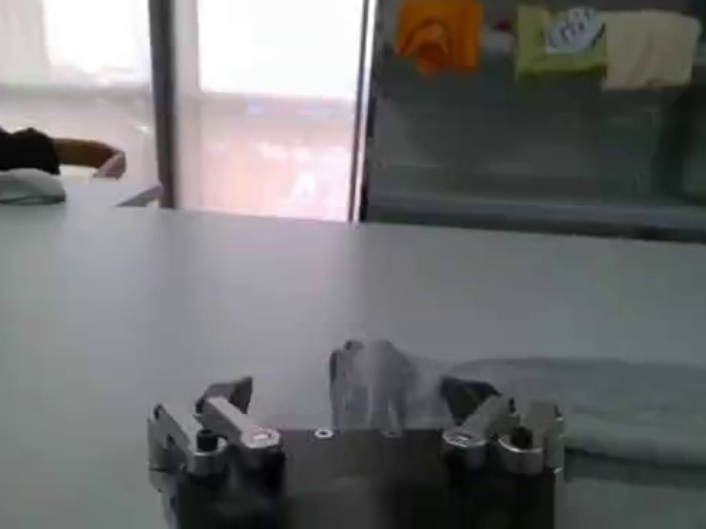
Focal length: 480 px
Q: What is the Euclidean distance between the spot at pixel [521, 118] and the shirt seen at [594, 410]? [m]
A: 1.353
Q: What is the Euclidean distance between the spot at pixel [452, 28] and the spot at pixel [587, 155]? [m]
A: 0.713
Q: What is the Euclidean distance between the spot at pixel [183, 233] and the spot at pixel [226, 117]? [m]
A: 1.263
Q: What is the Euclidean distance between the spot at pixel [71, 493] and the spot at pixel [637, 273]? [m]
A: 0.520
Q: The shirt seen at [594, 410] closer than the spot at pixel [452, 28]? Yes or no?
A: Yes.
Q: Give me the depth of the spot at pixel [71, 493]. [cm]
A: 17.9
